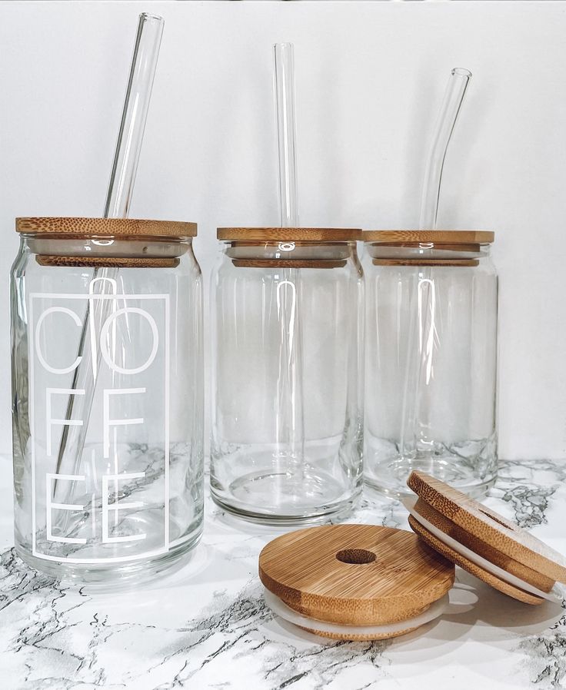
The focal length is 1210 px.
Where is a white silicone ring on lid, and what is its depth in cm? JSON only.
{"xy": [353, 628], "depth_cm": 42.8}
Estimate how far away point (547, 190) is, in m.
0.630
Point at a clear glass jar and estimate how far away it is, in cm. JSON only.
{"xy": [106, 396], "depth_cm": 47.0}
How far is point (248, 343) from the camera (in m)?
0.569
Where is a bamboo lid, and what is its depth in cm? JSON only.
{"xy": [354, 574], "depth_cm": 44.5}
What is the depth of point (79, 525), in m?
0.492
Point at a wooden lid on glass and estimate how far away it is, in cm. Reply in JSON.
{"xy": [104, 227], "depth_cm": 45.0}
